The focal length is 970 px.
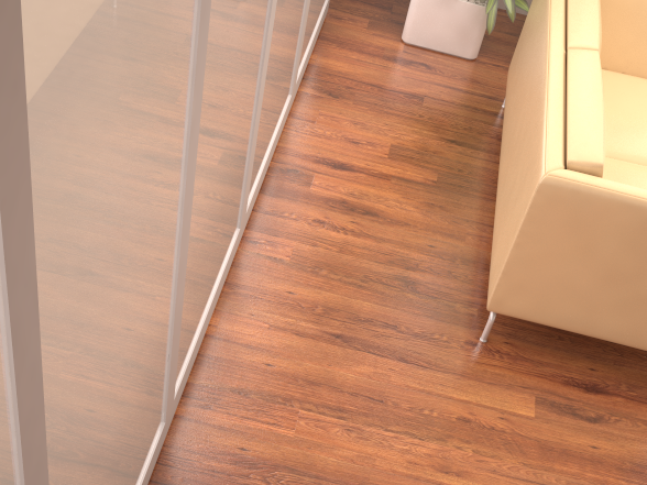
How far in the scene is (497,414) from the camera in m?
3.49

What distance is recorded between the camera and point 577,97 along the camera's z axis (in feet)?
11.9

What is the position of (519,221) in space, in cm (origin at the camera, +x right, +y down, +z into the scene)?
(68, -7, 342)

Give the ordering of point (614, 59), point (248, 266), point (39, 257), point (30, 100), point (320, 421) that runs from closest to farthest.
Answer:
point (30, 100) → point (39, 257) → point (320, 421) → point (248, 266) → point (614, 59)

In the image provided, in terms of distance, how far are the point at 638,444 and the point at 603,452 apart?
16cm

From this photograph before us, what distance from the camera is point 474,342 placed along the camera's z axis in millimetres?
3752

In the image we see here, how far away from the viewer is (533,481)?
327 centimetres

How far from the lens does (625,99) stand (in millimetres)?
4530

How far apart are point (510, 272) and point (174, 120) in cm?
172

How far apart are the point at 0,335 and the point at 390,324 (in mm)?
2513

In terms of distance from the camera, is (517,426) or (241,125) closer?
(241,125)

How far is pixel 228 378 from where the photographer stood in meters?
3.39

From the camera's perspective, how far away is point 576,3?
422 cm

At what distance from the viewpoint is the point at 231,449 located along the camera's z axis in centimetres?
316

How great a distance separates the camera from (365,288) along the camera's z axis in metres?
3.88

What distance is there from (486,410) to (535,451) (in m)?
0.23

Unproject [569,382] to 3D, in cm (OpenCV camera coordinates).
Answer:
(94, 53, 368)

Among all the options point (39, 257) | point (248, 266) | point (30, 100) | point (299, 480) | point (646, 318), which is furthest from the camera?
point (248, 266)

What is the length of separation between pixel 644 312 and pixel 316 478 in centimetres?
136

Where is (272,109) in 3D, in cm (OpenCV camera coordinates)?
(-21, -53, 402)

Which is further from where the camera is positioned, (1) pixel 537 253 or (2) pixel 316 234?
(2) pixel 316 234

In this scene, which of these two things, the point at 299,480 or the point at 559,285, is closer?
the point at 299,480

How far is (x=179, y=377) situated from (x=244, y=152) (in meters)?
0.84
